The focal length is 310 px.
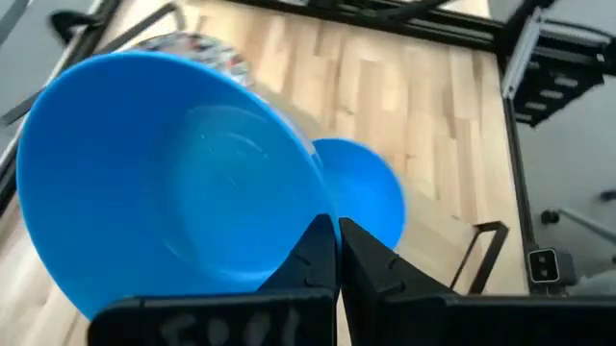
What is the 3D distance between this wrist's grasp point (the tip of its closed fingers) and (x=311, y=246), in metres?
0.032

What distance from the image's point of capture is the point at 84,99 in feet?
0.361

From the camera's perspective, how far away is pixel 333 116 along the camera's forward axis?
21.23 inches

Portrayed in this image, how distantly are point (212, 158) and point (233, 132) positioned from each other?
0.66 inches

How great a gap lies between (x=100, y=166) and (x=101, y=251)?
0.122ft

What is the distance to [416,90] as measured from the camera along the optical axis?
602 millimetres

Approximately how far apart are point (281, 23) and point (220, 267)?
23.38 inches

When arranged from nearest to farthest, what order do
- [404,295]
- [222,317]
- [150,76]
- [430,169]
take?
[222,317], [404,295], [150,76], [430,169]

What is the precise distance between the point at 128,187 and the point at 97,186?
0.039ft

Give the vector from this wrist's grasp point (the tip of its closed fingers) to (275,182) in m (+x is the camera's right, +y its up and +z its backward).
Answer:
(-0.025, 0.016, -0.024)

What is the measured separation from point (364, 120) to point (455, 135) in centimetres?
17.3

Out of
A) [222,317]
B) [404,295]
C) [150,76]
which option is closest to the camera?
[222,317]

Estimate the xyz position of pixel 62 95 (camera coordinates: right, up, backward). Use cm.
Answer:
(-8.5, 2.7, -10.5)

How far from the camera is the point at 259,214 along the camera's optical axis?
0.140 m

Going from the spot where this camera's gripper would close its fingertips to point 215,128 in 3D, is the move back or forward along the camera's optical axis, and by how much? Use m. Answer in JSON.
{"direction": "forward", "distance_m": 0.023}

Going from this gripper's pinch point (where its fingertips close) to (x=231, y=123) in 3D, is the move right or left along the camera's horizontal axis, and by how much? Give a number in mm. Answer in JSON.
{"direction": "left", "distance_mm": 43}

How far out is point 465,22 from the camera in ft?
2.082

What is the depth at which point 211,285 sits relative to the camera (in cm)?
14.8

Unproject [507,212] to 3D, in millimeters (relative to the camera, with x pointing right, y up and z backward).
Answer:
(322, -62, -505)

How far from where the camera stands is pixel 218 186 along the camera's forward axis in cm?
14.1

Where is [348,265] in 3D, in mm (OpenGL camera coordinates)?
(10, -24, -82)

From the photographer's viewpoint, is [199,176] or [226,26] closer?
[199,176]

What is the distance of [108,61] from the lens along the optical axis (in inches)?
3.88

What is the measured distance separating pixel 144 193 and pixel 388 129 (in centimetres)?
46.4

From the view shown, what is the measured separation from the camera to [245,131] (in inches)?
5.10

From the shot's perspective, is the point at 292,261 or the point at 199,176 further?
the point at 199,176

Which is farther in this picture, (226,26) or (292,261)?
(226,26)
